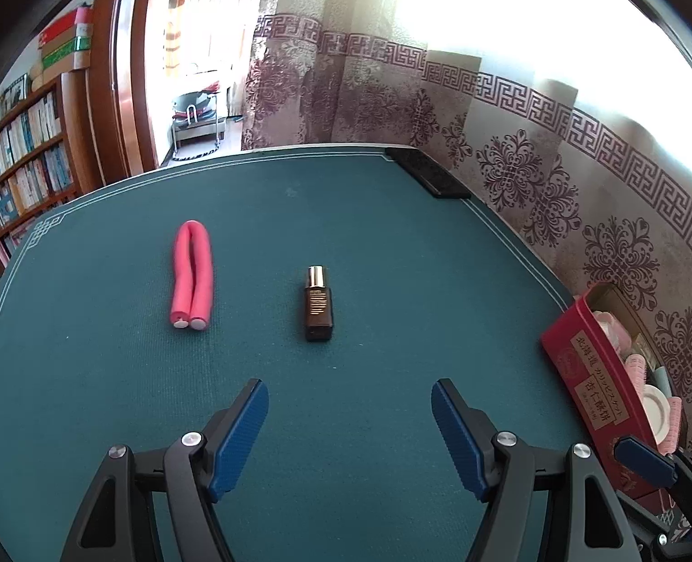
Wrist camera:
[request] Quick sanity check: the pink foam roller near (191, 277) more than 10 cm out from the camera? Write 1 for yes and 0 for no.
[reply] 1
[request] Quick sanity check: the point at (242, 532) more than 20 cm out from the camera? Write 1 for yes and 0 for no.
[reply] 0
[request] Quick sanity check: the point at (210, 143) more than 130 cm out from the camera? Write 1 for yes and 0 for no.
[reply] 1
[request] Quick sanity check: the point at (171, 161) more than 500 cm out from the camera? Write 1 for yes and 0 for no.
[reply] 0
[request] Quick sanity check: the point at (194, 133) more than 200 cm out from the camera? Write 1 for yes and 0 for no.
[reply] 1
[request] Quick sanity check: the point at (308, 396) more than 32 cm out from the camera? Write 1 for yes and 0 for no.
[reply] 0
